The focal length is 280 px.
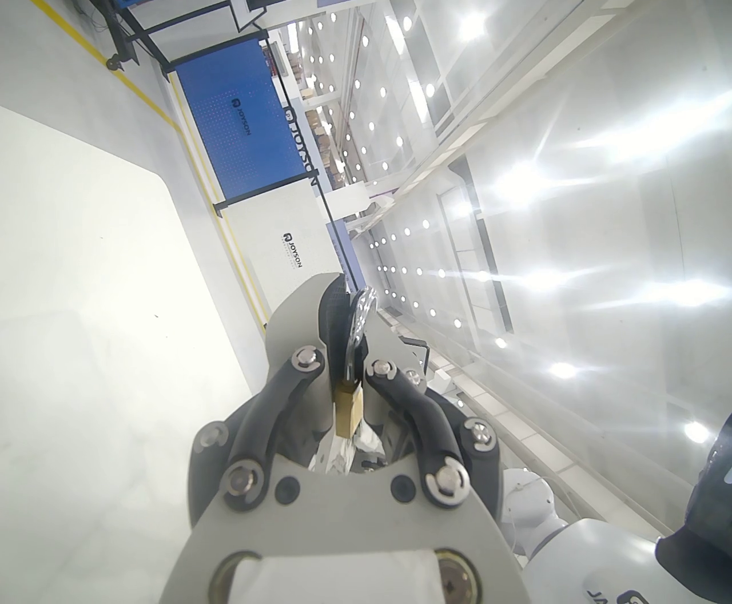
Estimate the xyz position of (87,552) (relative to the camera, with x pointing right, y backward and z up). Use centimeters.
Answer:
(-23.7, -20.8, -22.1)

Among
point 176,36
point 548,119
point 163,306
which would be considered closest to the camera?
point 163,306

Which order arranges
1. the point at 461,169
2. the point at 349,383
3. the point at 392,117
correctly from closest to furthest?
the point at 349,383 < the point at 461,169 < the point at 392,117

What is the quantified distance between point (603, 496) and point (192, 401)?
6.454 m

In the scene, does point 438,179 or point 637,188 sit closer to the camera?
point 637,188

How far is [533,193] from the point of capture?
383.3 cm

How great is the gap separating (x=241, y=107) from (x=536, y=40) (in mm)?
3358

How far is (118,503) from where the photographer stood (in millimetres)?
259

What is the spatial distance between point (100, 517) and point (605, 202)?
4477mm

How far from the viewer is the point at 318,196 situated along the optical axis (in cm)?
305.0

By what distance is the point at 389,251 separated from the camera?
7.472 meters

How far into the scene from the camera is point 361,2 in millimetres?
2607

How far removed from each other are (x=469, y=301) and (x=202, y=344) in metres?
6.051

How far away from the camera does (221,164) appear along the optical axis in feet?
9.317

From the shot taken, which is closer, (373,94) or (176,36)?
(176,36)

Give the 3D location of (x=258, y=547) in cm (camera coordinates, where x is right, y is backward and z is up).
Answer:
(-1.9, -5.1, -4.8)

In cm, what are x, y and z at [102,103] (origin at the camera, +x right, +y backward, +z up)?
(-152.6, -149.0, 118.9)

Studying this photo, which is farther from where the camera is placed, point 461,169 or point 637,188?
point 461,169

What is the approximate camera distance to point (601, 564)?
0.997ft

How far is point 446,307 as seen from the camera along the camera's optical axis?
675.9 cm

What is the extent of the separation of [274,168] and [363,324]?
325.6 centimetres

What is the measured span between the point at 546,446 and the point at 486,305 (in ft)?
9.501

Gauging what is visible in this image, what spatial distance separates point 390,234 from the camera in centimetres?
741.0
